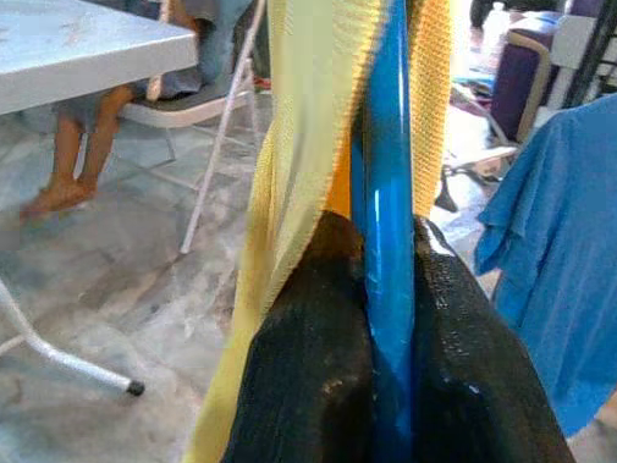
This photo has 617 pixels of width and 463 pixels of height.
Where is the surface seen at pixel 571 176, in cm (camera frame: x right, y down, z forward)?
(33.3, -7.0, 60.9)

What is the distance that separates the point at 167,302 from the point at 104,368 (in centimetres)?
22.3

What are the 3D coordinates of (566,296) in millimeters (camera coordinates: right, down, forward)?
(378, 95, 707)

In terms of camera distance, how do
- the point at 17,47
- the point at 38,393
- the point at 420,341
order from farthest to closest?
the point at 38,393
the point at 17,47
the point at 420,341

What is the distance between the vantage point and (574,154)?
0.593 metres

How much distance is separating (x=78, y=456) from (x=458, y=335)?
1070mm

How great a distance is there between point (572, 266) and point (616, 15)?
31.41 inches

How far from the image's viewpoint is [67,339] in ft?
3.785

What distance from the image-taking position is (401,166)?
2.70 inches

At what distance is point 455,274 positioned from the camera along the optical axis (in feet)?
0.231

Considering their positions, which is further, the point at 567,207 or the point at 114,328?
the point at 114,328

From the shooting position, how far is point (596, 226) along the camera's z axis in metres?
0.661

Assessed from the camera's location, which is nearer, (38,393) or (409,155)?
(409,155)

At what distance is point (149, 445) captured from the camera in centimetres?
96.3

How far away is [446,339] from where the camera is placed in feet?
0.190

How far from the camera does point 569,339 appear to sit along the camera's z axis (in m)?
0.764
